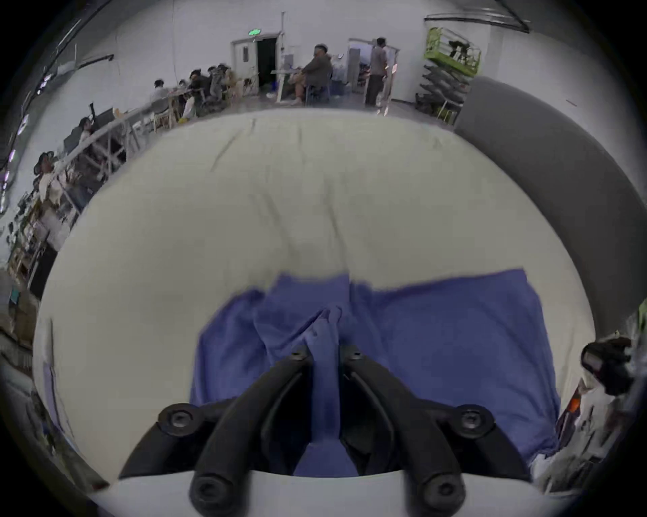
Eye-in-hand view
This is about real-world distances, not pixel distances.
Input: Report the point-to-point distance between point 176,137 and point 313,145.
Output: 0.757 m
Input: Any idea how far point 469,208 is from point 198,234?
Output: 0.581 m
Input: which of point 198,234 and point 313,145 does the camera see from farther away
Output: Point 313,145
Input: distance from camera to point 471,193?
Output: 0.424 m
Input: What is the distance between the camera and point 469,208?
Output: 0.375 m
Input: Who is nearer to the camera, point 325,171 or point 176,137?
Output: Point 325,171
Input: Quick one: depth of point 250,142?
Output: 0.497 m
Input: How far is point 250,142 to point 471,193?
Output: 0.678 m
